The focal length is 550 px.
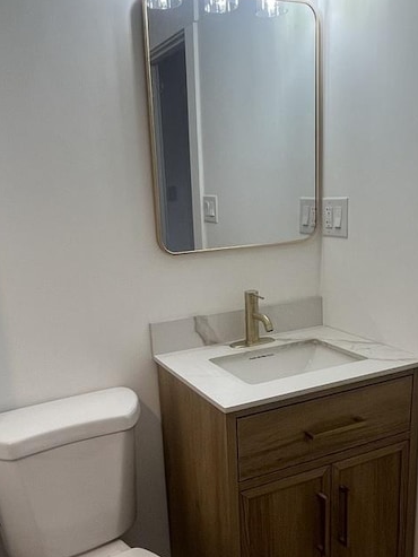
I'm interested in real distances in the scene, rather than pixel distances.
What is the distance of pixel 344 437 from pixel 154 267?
74 centimetres

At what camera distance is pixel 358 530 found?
154 centimetres

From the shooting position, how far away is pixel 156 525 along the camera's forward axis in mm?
1803

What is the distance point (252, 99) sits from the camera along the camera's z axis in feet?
5.86

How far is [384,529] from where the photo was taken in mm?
1588

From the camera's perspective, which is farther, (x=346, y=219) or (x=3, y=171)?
(x=346, y=219)

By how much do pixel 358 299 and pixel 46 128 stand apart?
3.50 feet

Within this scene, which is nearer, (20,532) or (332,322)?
(20,532)

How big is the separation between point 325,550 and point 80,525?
681 millimetres

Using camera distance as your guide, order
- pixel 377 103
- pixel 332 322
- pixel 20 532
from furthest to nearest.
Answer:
pixel 332 322 → pixel 377 103 → pixel 20 532

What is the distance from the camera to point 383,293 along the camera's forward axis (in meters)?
1.68

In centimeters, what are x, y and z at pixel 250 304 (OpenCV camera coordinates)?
(13, 9, 175)

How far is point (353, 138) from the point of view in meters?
1.74

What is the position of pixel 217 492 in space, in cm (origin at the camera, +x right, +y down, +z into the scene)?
(2, 56, 140)

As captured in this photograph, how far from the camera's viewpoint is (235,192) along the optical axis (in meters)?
1.79

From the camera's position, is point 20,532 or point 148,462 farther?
point 148,462

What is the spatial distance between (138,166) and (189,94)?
0.88 feet

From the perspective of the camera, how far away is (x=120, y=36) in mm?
1563

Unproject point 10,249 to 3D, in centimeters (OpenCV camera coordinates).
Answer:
(-54, -8, 149)

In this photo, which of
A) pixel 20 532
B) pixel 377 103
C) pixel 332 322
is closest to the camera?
pixel 20 532

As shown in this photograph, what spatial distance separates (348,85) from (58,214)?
0.96 m

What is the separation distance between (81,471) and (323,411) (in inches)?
25.9

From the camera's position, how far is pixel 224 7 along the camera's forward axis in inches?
66.4
